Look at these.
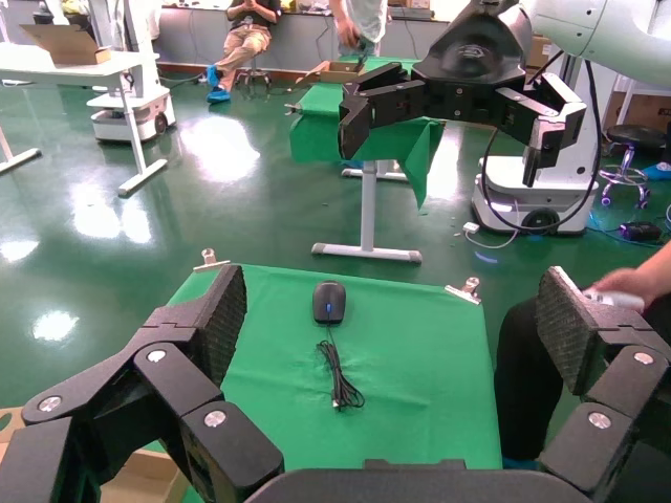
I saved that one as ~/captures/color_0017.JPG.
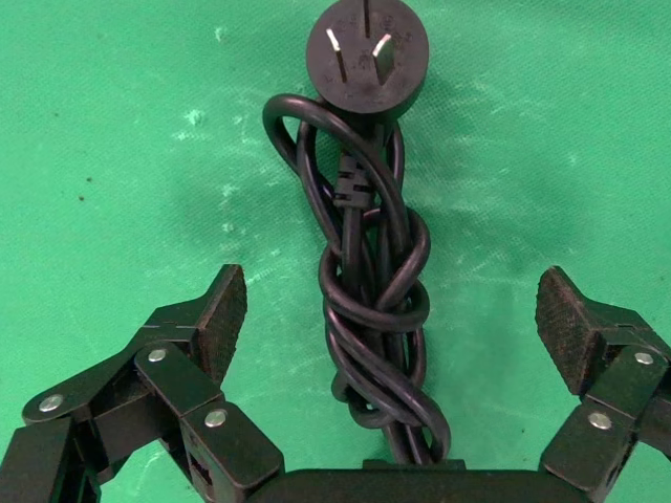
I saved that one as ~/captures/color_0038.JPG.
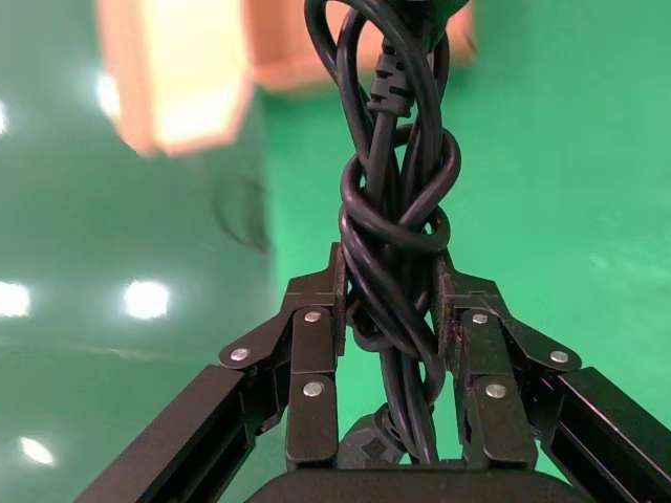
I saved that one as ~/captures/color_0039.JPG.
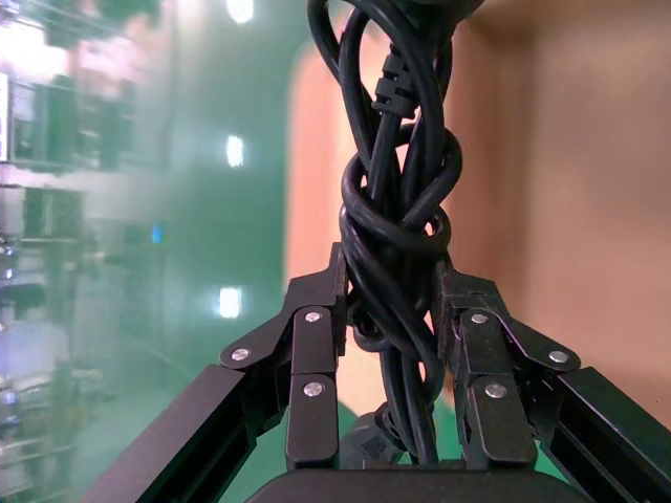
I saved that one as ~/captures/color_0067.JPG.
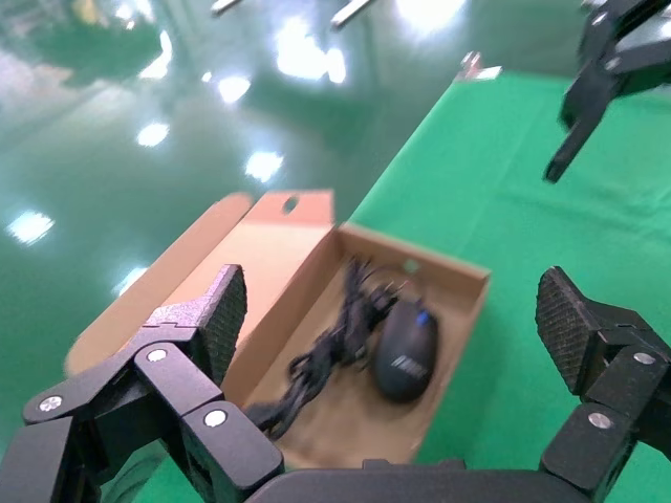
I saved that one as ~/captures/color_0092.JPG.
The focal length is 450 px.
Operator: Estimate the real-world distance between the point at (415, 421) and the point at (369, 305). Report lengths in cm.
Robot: 10.5
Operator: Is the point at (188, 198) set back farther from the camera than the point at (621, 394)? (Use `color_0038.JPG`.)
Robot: Yes
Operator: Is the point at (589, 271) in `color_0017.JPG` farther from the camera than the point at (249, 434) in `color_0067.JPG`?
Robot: Yes
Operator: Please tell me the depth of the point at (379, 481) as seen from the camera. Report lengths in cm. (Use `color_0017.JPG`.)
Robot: 7.0
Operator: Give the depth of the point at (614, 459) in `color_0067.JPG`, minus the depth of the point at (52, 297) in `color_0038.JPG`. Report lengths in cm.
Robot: -11.5
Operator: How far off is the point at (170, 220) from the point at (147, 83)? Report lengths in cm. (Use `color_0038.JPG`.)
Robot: 5.4
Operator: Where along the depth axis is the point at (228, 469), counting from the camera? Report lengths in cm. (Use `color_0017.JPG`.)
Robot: 7.7
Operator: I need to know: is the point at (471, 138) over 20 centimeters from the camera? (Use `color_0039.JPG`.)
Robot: Yes
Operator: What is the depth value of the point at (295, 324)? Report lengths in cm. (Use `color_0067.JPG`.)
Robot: 11.4
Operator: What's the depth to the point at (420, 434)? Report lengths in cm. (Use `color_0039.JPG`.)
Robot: 15.2
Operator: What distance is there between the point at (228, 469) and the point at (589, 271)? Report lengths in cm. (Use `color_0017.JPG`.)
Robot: 199.9
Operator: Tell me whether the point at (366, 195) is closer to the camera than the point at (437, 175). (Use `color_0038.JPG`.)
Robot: Yes
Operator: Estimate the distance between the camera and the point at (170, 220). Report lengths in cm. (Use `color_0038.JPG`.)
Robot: 19.0
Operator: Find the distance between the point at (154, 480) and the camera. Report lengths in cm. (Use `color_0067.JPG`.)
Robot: 7.7
